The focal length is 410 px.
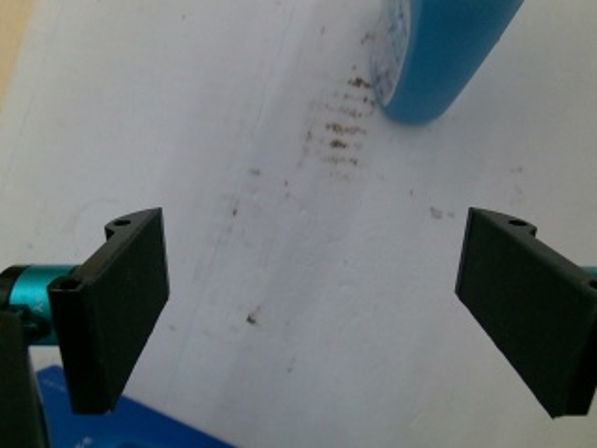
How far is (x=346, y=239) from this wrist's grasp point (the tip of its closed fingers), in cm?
16.8

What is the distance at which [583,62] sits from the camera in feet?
0.899

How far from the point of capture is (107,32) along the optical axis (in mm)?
302

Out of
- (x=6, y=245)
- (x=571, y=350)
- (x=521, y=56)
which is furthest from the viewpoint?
(x=6, y=245)

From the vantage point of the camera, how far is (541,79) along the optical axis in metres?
0.275

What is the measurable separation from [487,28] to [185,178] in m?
0.206

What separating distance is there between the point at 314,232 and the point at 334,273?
1.23 inches

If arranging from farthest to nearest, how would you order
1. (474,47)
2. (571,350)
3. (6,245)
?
1. (6,245)
2. (474,47)
3. (571,350)

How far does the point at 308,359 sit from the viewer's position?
0.277 meters

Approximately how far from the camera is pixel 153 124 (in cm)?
29.5

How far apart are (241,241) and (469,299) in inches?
7.69

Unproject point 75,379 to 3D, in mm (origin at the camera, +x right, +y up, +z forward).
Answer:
(-40, -28, 70)

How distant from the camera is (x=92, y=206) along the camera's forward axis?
296mm

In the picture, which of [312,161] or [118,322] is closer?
[118,322]

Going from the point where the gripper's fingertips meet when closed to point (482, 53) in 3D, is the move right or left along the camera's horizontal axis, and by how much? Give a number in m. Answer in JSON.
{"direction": "right", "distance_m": 0.081}

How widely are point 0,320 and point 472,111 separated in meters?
0.286

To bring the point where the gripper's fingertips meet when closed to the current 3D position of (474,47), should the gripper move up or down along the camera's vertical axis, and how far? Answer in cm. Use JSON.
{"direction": "up", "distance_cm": 8.6}

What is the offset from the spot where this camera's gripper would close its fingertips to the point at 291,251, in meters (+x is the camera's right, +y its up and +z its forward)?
(-0.009, -0.011, 0.168)

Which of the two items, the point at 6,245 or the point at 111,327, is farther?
the point at 6,245

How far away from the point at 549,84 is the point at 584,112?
29 millimetres

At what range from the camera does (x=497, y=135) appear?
276 millimetres

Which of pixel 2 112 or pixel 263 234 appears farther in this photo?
pixel 2 112

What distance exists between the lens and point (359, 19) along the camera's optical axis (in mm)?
287

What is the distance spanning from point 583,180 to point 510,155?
0.048 meters

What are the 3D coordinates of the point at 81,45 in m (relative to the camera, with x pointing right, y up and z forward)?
(-0.169, 0.138, 0.304)

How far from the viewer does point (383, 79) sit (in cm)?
25.9

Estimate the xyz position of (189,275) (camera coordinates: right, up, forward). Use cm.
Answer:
(-7.9, -3.7, 28.7)
